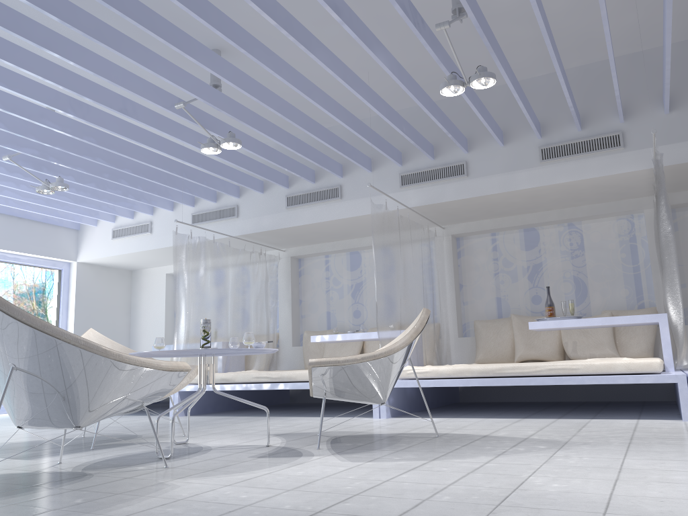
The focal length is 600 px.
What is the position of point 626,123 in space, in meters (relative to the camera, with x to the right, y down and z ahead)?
(2.48, -1.18, 5.23)

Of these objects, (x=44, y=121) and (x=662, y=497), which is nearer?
(x=662, y=497)

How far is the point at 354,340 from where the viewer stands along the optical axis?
20.2ft

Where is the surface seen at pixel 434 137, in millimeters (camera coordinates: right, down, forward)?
(921, -1229, 6071)

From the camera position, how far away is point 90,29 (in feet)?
11.9

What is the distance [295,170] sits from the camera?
6.32m

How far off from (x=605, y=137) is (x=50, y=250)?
688cm

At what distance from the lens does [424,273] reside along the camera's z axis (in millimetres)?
6183

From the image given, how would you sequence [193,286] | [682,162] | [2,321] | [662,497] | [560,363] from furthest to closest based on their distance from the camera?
[193,286]
[682,162]
[560,363]
[2,321]
[662,497]

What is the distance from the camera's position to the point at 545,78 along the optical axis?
563 cm

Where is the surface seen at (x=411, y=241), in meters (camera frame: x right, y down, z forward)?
(0.67, -0.16, 5.88)

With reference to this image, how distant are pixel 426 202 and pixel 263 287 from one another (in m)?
2.46

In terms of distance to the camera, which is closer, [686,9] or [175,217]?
[686,9]

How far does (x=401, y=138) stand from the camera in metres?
6.24

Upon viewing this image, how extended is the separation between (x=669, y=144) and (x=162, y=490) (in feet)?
15.8

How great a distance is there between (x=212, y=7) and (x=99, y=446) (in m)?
2.74

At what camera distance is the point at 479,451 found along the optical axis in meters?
2.87

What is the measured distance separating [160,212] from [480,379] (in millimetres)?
4918

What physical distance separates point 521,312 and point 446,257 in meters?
1.03

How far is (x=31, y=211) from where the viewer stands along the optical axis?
7419mm

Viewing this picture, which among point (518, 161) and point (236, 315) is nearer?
point (518, 161)

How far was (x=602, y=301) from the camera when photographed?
245 inches

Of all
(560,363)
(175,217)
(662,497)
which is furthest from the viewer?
(175,217)
